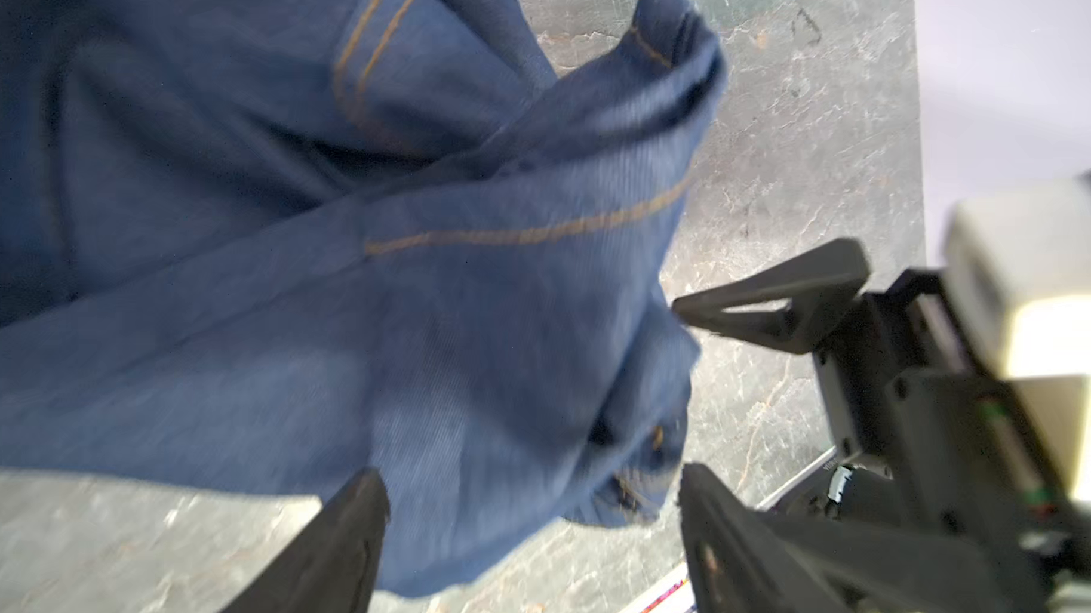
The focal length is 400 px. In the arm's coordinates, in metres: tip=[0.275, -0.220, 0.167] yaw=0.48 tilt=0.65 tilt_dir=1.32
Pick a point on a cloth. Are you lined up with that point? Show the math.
Cloth: at (309, 240)
Where the gripper would land if it went straight down: (464, 434)
Offset right in the image: about -0.044 m
Offset up in the image: about 0.059 m
Image right, in the arm's axes = (cos(yaw), sin(yaw)) = (cos(0.48), sin(0.48)) = (0.887, 0.462)
Image up, in the arm's axes = (-sin(yaw), cos(yaw)) = (-0.462, 0.887)
Move = offset right * image right + offset up * image up = -0.044 * (0.887, 0.462) + 0.059 * (-0.462, 0.887) = (-0.066, 0.032) m
New position = tip + move = (0.275, -0.220) + (-0.066, 0.032) = (0.209, -0.188) m
Length of the move = sqrt((-0.066)^2 + 0.032^2) = 0.073 m
Lined up (within 0.02 m)? 0.073 >= 0.02, so no
